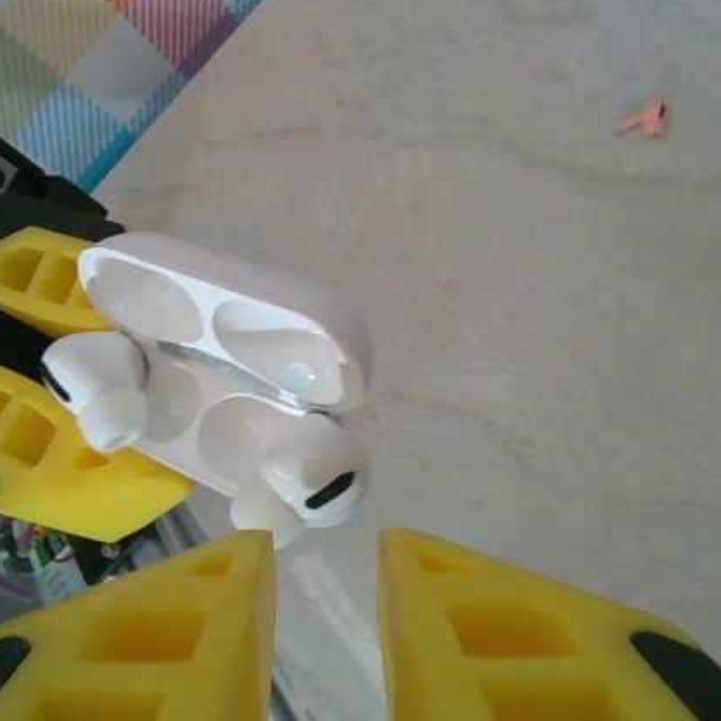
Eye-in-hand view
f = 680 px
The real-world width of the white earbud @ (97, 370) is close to 16 mm.
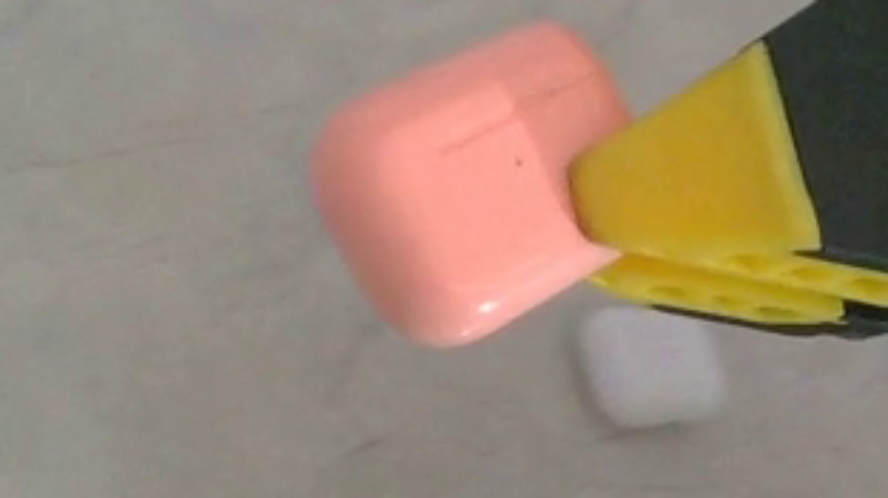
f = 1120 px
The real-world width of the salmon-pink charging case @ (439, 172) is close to 57 mm.
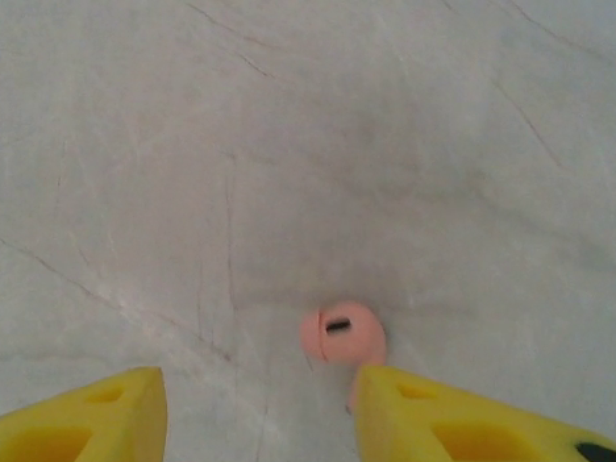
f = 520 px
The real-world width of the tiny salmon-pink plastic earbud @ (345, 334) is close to 15 mm.
